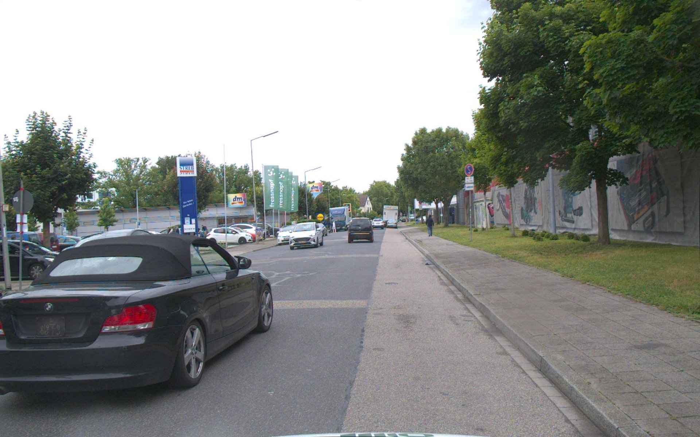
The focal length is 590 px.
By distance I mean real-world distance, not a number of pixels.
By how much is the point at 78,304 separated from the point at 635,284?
876 centimetres

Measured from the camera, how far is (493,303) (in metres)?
9.66

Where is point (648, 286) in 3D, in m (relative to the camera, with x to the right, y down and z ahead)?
(4.68, 1.10, 9.42)

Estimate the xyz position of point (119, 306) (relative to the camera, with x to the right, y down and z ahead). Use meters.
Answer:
(-1.81, 0.67, 4.51)

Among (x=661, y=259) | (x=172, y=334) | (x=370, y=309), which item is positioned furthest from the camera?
(x=661, y=259)

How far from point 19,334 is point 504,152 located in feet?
56.6

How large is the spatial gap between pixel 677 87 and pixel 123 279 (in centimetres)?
923

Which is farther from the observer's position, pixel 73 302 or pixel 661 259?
pixel 661 259

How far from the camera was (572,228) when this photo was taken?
1121 inches

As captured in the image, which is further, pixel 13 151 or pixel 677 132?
pixel 13 151

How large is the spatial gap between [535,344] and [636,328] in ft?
4.49

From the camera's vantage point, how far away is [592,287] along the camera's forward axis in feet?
34.4

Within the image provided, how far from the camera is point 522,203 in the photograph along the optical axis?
3944 centimetres

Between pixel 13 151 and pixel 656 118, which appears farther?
pixel 13 151

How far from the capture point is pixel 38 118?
25491mm

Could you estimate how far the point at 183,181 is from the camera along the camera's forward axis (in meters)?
38.6

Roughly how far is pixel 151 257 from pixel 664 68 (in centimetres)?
891

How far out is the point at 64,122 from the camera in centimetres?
2636

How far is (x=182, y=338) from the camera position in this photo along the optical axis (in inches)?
206

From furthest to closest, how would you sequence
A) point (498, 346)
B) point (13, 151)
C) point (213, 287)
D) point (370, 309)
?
1. point (13, 151)
2. point (370, 309)
3. point (498, 346)
4. point (213, 287)

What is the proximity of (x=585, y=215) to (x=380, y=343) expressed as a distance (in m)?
22.0

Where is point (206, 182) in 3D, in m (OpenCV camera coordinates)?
(-10.99, -2.31, 43.53)

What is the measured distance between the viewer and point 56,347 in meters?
4.32
